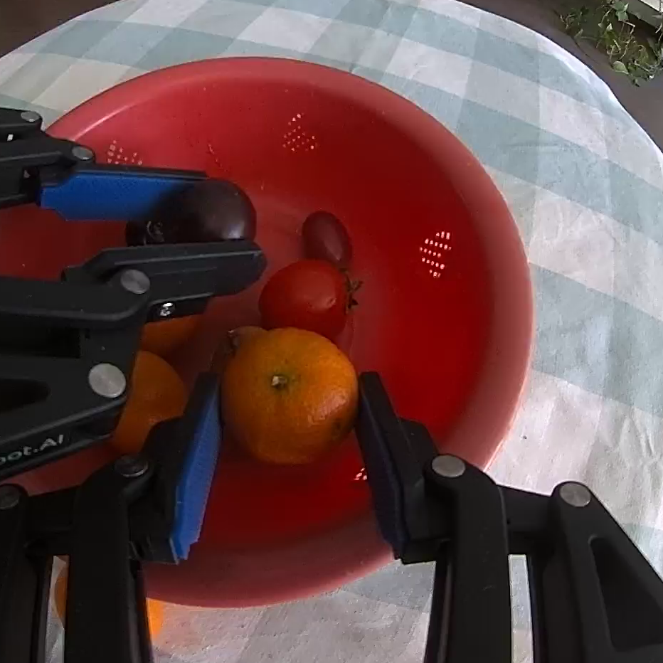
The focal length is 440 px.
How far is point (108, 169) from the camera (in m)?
0.122
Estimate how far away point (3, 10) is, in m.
1.420
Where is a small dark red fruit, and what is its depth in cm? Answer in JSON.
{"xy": [326, 236], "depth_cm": 17.7}
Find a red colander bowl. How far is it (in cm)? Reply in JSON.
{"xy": [425, 166], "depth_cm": 15.4}
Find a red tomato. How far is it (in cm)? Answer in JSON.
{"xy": [307, 300], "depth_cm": 15.2}
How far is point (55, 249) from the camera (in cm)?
16.1
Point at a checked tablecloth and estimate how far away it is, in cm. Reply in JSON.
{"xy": [606, 243], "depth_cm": 19.2}
